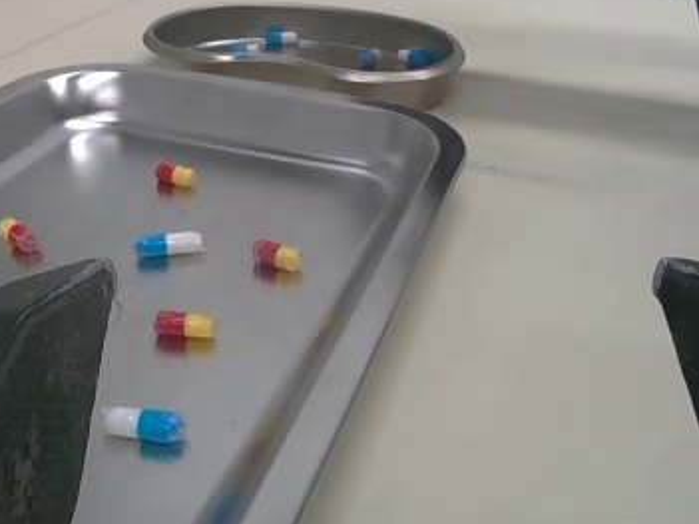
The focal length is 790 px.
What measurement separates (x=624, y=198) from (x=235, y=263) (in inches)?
6.63

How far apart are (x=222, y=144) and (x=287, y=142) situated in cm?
3.1

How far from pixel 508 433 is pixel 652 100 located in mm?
281

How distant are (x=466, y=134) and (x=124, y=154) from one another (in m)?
0.16

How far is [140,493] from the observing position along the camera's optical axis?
0.19 meters

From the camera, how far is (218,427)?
0.21m

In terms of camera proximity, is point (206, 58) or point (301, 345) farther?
point (206, 58)

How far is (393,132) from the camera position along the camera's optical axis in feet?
1.09

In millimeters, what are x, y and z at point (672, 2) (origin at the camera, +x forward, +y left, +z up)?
(607, -252, 202)

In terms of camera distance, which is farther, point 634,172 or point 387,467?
point 634,172

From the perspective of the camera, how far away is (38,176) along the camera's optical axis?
12.76 inches

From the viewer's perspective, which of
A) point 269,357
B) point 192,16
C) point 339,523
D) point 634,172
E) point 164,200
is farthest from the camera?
point 192,16

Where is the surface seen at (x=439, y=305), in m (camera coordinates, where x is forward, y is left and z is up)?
(0.262, -0.030, -0.014)

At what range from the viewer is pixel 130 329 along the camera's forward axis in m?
0.24

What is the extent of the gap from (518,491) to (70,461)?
14.1 centimetres

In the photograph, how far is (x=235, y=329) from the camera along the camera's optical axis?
24.7cm

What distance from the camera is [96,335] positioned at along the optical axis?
9.4 cm

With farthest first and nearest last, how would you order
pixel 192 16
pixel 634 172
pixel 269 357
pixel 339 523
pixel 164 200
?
1. pixel 192 16
2. pixel 634 172
3. pixel 164 200
4. pixel 269 357
5. pixel 339 523

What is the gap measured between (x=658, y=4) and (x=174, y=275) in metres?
0.49

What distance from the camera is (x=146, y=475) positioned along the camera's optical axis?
0.20m

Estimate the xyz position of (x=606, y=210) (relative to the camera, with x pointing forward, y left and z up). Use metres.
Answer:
(0.323, -0.105, 0.021)

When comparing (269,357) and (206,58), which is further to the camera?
(206,58)

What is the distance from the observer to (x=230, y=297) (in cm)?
26.2
